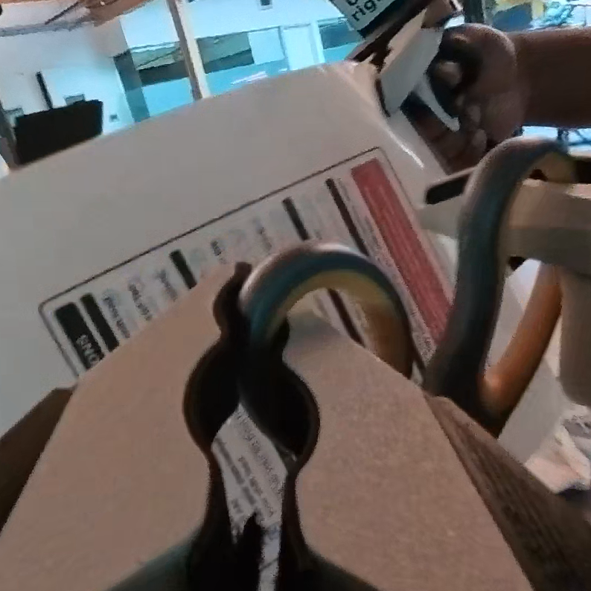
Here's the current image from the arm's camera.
I'm trying to tell which is farther from the camera, the spot at pixel (590, 78) or the spot at pixel (10, 461). Format: JSON
Answer:
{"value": "spot at pixel (590, 78)"}
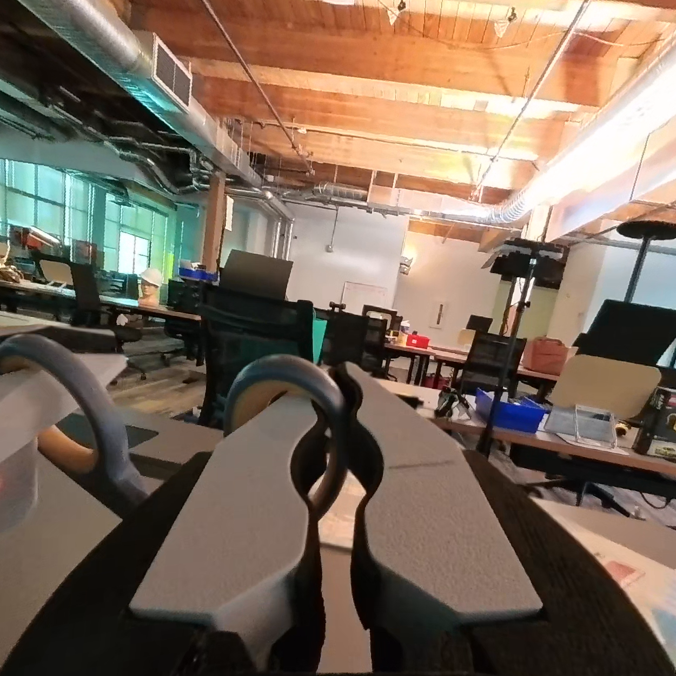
I'm trying to tell which is farther from the camera, the spot at pixel (601, 92) or the spot at pixel (656, 7). Format: JSON
Answer:
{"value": "spot at pixel (601, 92)"}
